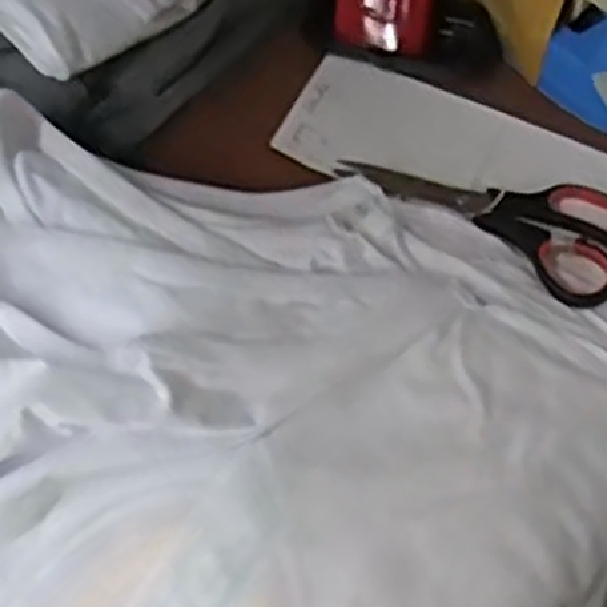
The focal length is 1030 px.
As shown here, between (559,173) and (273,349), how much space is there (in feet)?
0.660

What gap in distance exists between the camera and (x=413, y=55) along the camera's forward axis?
0.615m

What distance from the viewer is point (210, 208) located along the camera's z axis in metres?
0.565

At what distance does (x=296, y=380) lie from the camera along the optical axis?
0.507 metres

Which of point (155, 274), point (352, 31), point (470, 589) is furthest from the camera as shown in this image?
point (352, 31)

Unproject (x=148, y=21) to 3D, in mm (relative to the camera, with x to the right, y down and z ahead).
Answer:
(-91, -164, 599)

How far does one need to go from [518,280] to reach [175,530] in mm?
215

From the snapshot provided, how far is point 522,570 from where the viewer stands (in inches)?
18.95

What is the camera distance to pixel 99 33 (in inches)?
23.18

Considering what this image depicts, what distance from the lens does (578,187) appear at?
57.6 cm

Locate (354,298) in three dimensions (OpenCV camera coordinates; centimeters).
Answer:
(2.6, -0.2, 52.6)

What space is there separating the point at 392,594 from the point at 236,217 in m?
0.212

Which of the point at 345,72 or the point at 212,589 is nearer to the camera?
the point at 212,589

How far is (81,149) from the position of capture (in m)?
0.577

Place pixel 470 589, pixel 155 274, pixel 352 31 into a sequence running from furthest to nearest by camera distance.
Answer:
pixel 352 31 > pixel 155 274 > pixel 470 589

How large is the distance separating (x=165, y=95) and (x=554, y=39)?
23.6 cm

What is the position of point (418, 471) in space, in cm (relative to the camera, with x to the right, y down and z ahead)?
(5.5, 8.0, 49.5)

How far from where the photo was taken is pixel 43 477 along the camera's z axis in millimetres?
492

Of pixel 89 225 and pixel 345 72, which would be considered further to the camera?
pixel 345 72

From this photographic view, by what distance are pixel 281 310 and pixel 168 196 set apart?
10.1cm

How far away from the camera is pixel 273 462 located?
1.636 feet

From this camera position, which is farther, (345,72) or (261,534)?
(345,72)

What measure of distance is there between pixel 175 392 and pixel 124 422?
27mm
